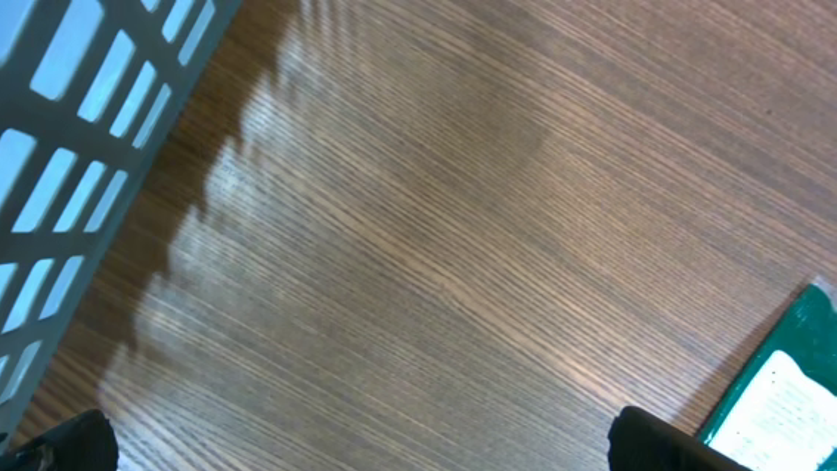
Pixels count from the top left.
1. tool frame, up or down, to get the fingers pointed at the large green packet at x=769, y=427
down
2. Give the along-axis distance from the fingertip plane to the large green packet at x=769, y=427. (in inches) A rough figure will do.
about 4 inches
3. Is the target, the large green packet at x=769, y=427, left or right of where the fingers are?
right
